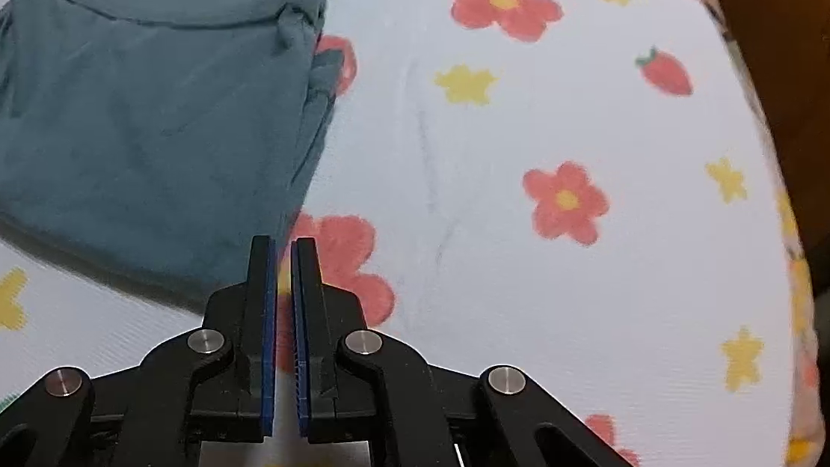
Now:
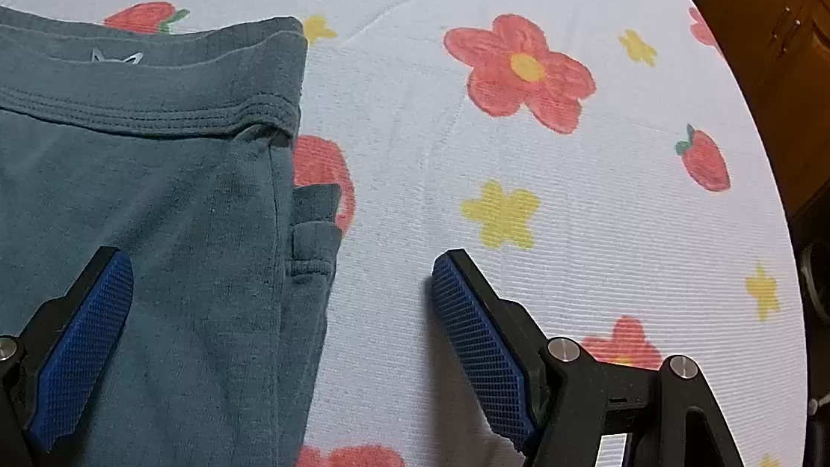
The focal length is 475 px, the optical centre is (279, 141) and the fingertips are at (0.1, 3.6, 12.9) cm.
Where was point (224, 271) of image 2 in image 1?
[262, 90]
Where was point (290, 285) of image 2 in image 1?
[305, 100]
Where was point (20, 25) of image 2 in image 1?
out of view
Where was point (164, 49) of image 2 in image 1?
out of view
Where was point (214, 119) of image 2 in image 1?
[262, 11]
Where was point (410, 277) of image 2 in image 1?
[390, 114]
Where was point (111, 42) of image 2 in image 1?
out of view
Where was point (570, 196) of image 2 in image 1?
[525, 79]
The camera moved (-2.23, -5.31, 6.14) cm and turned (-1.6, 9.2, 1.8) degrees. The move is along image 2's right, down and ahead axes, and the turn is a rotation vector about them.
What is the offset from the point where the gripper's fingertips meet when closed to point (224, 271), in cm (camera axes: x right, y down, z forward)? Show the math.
In image 1: (262, 90)
Lens distortion: small
With the camera's turn undone = (262, 90) rotated by (1.6, -9.2, -1.8) degrees = (182, 77)
Disparity in y = 77 - 271 = -194 px
Pixels from centre = 77 - 141 = -64 px
Depth = (focal length · move down - pixels from centre · move ahead) / disparity = (475 · (-5.31) - (-64) · 6.14) / (-194) = (-2522.25 - (-392.96)) / (-194) = -2129.29 / (-194) = 11.0 cm
Right of the camera = (x - centre x) · depth / focal length = (224 - 279) · 11.0 / 475 = -1.3 cm
Down from the camera = (y - centre y) · depth / focal length = (271 - 141) · 11.0 / 475 = 3.0 cm
Offset = (right, down, depth) - fingertips = (-1.3, 3.0, 11.0) - (0.1, 3.6, 12.9) = (-1.4, -0.6, -1.9) cm
Between the fingers? maybe
